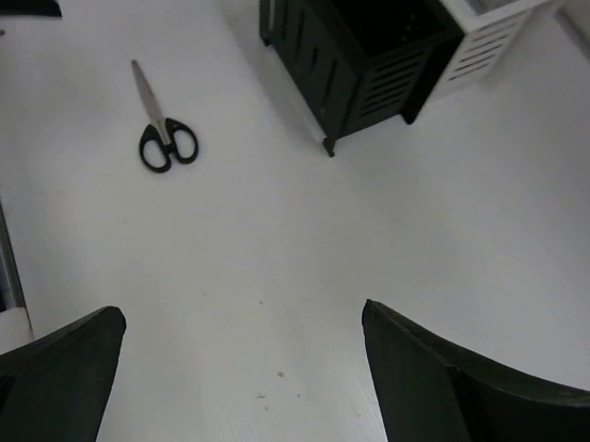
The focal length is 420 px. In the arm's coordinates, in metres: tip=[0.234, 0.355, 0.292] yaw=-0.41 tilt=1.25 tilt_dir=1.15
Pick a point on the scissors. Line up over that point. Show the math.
Scissors: pixel (161, 132)
Going straight down, the gripper lands at: (244, 382)
Gap right in the picture ≈ -0.092 m
Gap up in the picture ≈ 0.264 m
Picture right, in the arm's axes = (cos(yaw), sin(yaw)) = (cos(-0.41), sin(-0.41)) = (0.917, -0.399)
Picture up, in the arm's axes = (-sin(yaw), cos(yaw)) = (0.399, 0.917)
Move = gap right · picture right + gap up · picture up = -0.092 · (0.917, -0.399) + 0.264 · (0.399, 0.917) = (0.021, 0.279) m
Target = tip + move = (0.234, 0.355) + (0.021, 0.279) = (0.255, 0.634) m
Distance to move = √(0.021² + 0.279²) = 0.280 m
Already lined up (within 0.02 m)? 0.280 ≥ 0.02, so no
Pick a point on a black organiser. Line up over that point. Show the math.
Black organiser: pixel (365, 63)
Going straight down, the gripper lands at: (244, 382)
Gap right in the picture ≈ 0.098 m
Gap up in the picture ≈ 0.236 m
Picture right, in the arm's axes = (cos(yaw), sin(yaw)) = (cos(-0.41), sin(-0.41)) = (0.917, -0.399)
Picture up, in the arm's axes = (-sin(yaw), cos(yaw)) = (0.399, 0.917)
Move = gap right · picture right + gap up · picture up = 0.098 · (0.917, -0.399) + 0.236 · (0.399, 0.917) = (0.184, 0.177) m
Target = tip + move = (0.234, 0.355) + (0.184, 0.177) = (0.418, 0.532) m
Distance to move = √(0.184² + 0.177²) = 0.255 m
Already lined up (within 0.02 m)? 0.255 ≥ 0.02, so no
